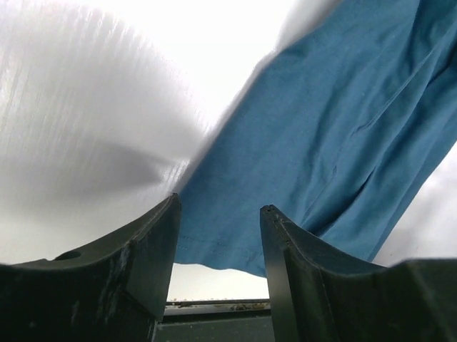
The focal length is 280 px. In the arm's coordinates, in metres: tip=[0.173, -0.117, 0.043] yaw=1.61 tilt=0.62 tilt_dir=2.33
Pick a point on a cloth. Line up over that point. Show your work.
Cloth: pixel (337, 135)
Spot straight below the gripper: (198, 186)
Gap right in the picture ≈ 0.110 m
Gap up in the picture ≈ 0.016 m
Picture right, in the arm's axes = (cos(yaw), sin(yaw)) = (cos(1.61), sin(1.61)) = (-0.039, 0.999)
Picture up, in the arm's axes = (-sin(yaw), cos(yaw)) = (-0.999, -0.039)
Move = gap right × picture right + gap up × picture up = 0.110 × (-0.039, 0.999) + 0.016 × (-0.999, -0.039) = (-0.020, 0.109) m
Target = tip + move = (0.173, -0.117) + (-0.020, 0.109) = (0.153, -0.008) m
Length of the move = √((-0.020)² + 0.109²) = 0.111 m
Lined up to begin with (within 0.02 m)? 0.111 ≥ 0.02, so no
